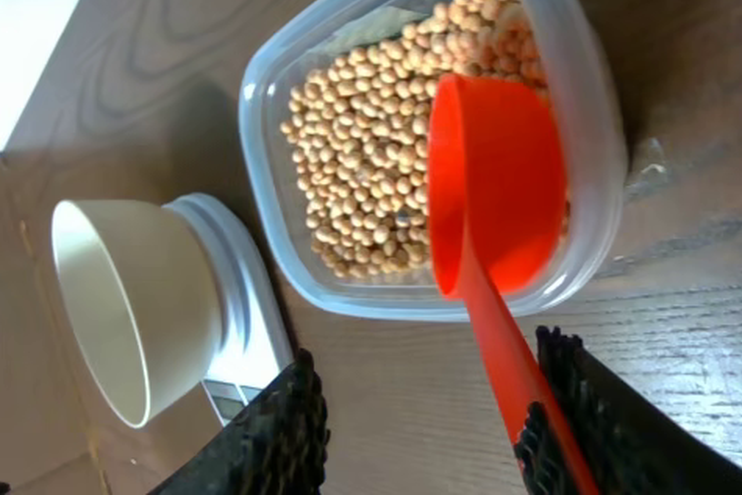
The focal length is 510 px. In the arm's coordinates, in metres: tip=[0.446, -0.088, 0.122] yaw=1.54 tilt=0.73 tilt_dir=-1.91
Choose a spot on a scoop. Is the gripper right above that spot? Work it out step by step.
Scoop: at (494, 153)
Where the gripper would land: (574, 292)
Error right in the image: about -0.016 m
Error up in the image: about 0.041 m
Image right, in the arm's axes = (cos(yaw), sin(yaw)) = (cos(1.54), sin(1.54)) = (0.031, 1.000)
Image up, in the arm's axes = (-sin(yaw), cos(yaw)) = (-1.000, 0.031)
Move = error right * image right + error up * image up = -0.016 * (0.031, 1.000) + 0.041 * (-1.000, 0.031) = (-0.041, -0.015) m
Target = tip + move = (0.446, -0.088) + (-0.041, -0.015) = (0.405, -0.103) m
Distance to move = sqrt((-0.041)^2 + (-0.015)^2) = 0.044 m
Lined up (within 0.02 m)? 0.044 >= 0.02, so no
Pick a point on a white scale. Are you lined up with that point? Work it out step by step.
White scale: at (252, 359)
Where the gripper would land: (574, 292)
Error right in the image: about -0.273 m
Error up in the image: about -0.144 m
Image right, in the arm's axes = (cos(yaw), sin(yaw)) = (cos(1.54), sin(1.54)) = (0.031, 1.000)
Image up, in the arm's axes = (-sin(yaw), cos(yaw)) = (-1.000, 0.031)
Move = error right * image right + error up * image up = -0.273 * (0.031, 1.000) + (-0.144) * (-1.000, 0.031) = (0.136, -0.277) m
Target = tip + move = (0.446, -0.088) + (0.136, -0.277) = (0.582, -0.365) m
Distance to move = sqrt(0.136^2 + (-0.277)^2) = 0.309 m
Lined up (within 0.02 m)? 0.309 >= 0.02, so no
